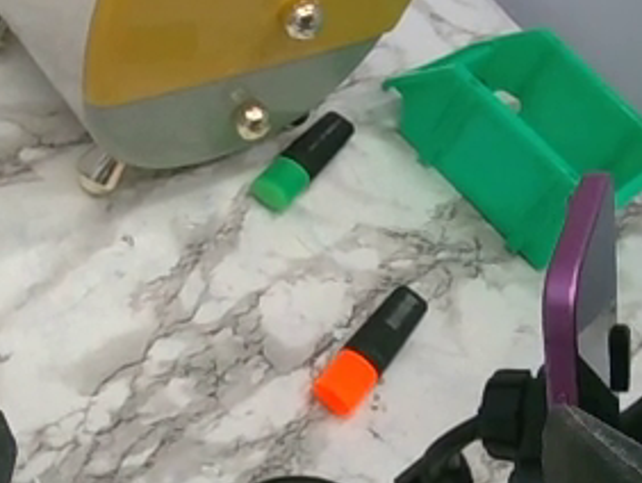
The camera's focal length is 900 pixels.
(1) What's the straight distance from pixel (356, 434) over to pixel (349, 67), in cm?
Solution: approximately 23.3 centimetres
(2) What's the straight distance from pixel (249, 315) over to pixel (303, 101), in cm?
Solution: approximately 14.5 centimetres
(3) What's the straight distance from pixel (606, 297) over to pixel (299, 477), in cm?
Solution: approximately 24.4 centimetres
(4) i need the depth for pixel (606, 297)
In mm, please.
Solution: approximately 247 millimetres
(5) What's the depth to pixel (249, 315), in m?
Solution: approximately 0.513 metres
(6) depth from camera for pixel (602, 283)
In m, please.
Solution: approximately 0.244 metres
